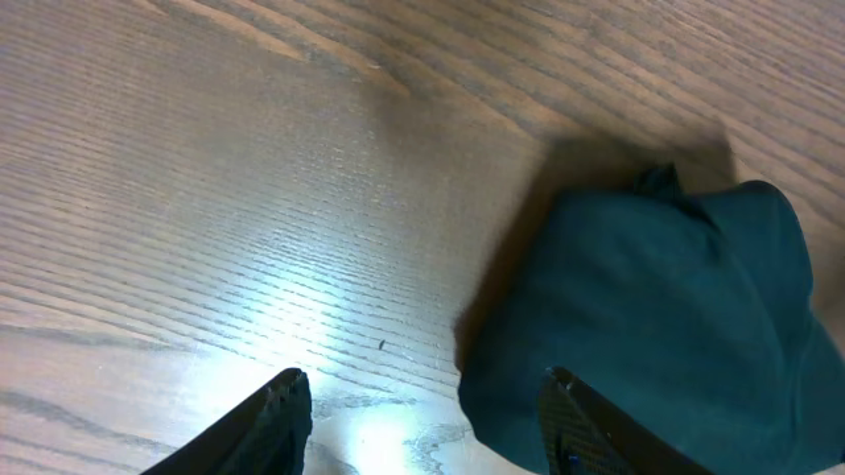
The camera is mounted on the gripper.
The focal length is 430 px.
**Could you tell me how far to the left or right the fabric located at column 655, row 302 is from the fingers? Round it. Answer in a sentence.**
My estimate is 12 cm right.

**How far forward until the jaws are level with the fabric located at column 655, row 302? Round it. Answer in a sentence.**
That'd be 11 cm.

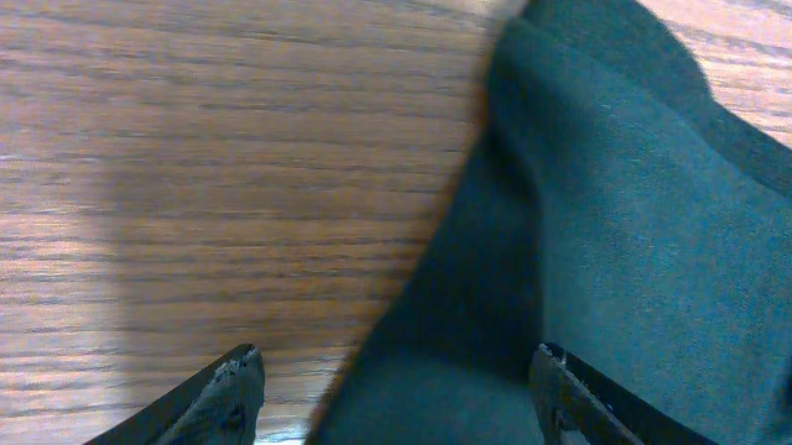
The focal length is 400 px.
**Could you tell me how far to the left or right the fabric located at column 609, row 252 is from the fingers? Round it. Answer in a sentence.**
My estimate is 5 cm right.

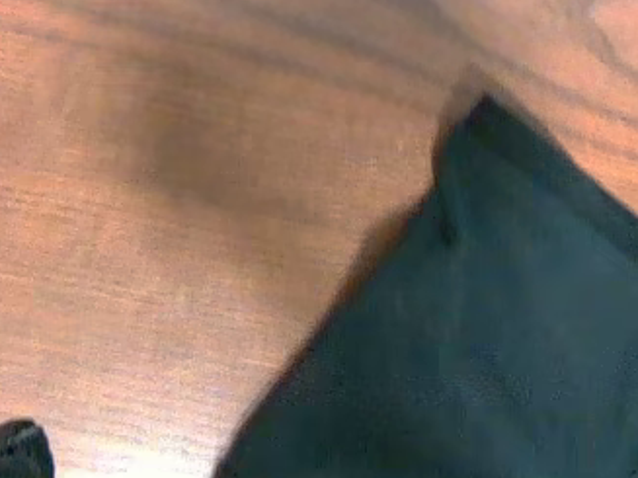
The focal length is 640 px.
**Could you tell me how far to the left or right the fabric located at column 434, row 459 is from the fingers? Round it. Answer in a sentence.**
My estimate is 3 cm right.

